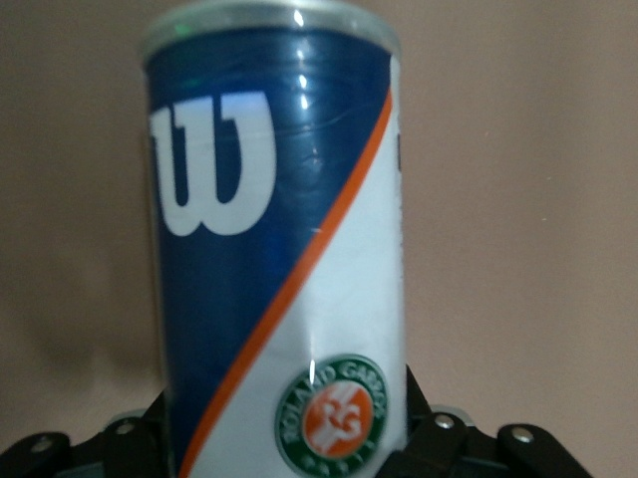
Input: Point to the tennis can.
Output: (x=270, y=249)
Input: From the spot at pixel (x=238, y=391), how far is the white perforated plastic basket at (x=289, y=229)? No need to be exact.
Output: Not found.
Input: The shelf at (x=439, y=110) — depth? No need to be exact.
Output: No shelf visible.
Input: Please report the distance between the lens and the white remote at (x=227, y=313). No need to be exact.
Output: Not in this picture.
